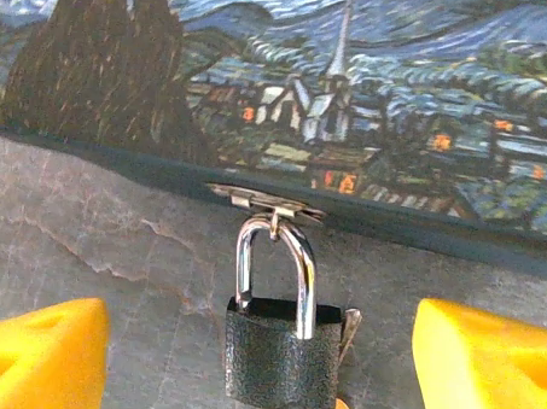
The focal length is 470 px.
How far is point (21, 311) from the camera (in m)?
0.183
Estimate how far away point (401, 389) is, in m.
0.136
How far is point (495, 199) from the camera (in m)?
0.075
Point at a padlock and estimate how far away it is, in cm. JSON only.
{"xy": [281, 368], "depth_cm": 11.6}
